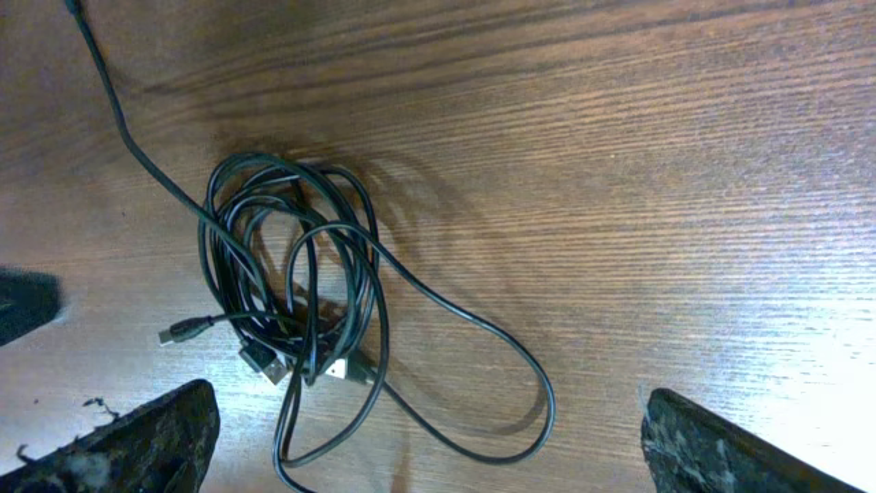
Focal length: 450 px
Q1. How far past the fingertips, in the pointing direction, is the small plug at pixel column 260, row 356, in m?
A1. Still 0.131 meters.

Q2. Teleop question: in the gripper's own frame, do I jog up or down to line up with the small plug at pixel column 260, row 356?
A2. Move the gripper down.

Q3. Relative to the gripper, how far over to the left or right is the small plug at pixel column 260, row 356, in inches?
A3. Around 3.9 inches to the left.

